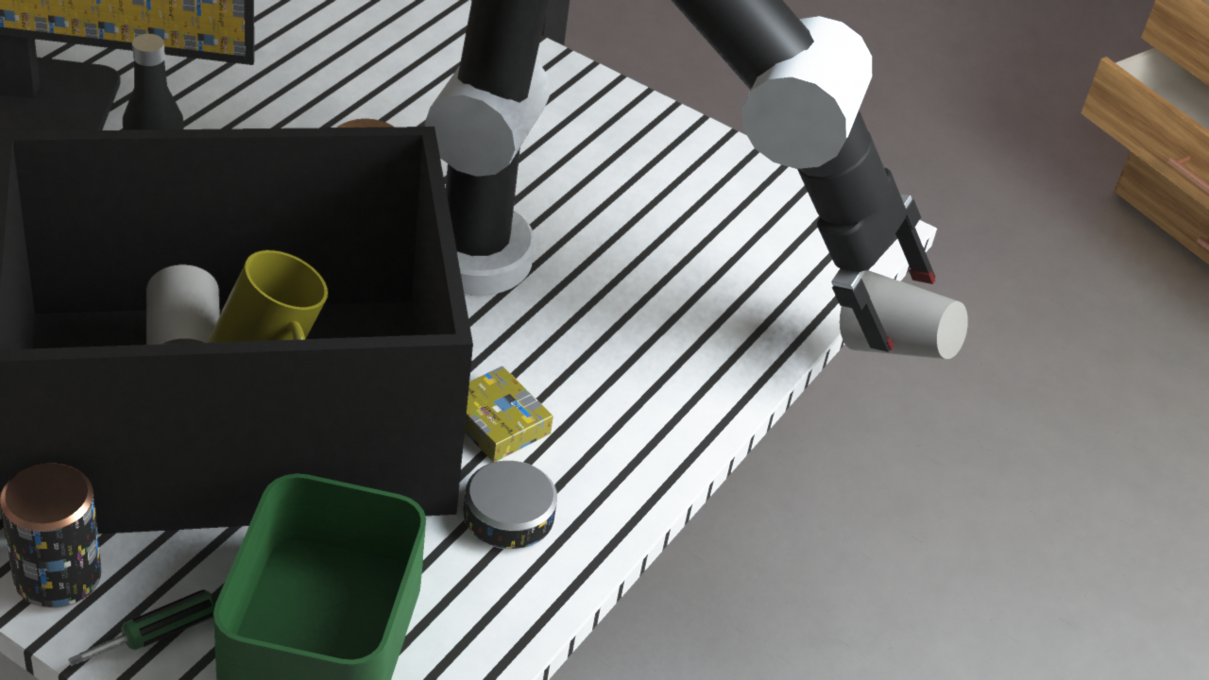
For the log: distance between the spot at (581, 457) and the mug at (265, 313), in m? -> 0.35 metres.
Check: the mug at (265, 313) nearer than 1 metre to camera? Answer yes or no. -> No.
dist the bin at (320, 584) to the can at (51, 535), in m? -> 0.24 metres.
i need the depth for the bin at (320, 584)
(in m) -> 1.63 metres.
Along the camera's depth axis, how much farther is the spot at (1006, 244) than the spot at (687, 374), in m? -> 1.20 metres.
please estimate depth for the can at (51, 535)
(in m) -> 1.51 metres.
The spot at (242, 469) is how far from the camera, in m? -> 1.61 metres.
